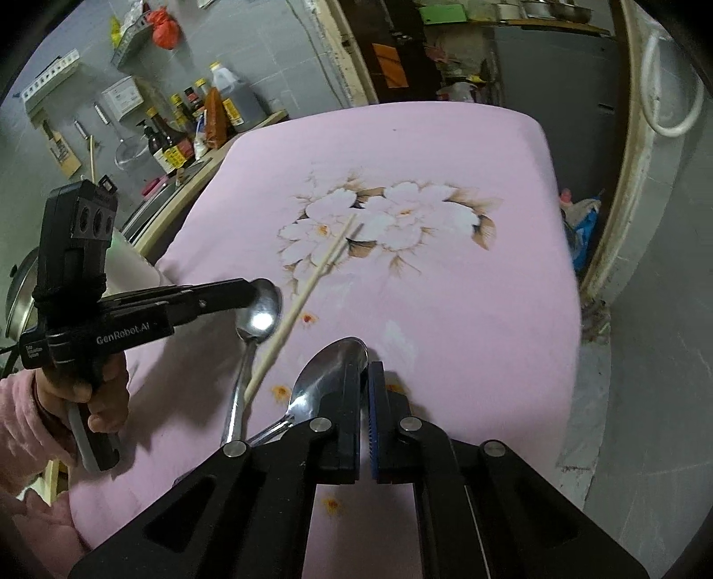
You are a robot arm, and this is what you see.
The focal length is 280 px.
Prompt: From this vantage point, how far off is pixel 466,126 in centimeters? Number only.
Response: 24.5

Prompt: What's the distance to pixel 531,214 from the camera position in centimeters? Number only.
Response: 15.9

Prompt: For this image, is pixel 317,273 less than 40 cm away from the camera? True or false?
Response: true

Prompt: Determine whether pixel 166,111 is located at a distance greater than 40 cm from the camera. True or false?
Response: true

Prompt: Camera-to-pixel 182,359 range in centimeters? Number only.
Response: 19.3

